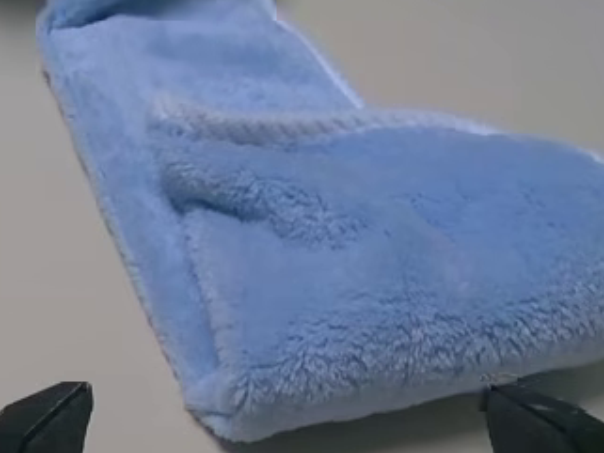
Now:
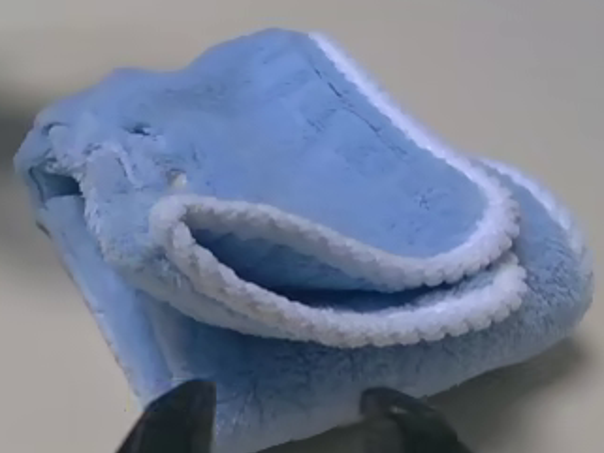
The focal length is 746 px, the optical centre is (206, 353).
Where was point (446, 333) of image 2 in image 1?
moved
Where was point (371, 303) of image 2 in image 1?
moved
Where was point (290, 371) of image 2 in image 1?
moved
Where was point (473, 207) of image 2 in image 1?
moved
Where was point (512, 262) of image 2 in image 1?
moved
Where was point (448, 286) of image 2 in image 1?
moved
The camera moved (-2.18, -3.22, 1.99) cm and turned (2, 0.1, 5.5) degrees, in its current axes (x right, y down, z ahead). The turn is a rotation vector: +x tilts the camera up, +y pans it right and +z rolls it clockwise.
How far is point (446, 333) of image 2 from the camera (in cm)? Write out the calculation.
Match in image 1: it moved, so can't triangulate
Estimated depth: about 18.3 cm
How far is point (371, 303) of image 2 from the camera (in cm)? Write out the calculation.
Match in image 1: it moved, so can't triangulate
Estimated depth: about 18.3 cm
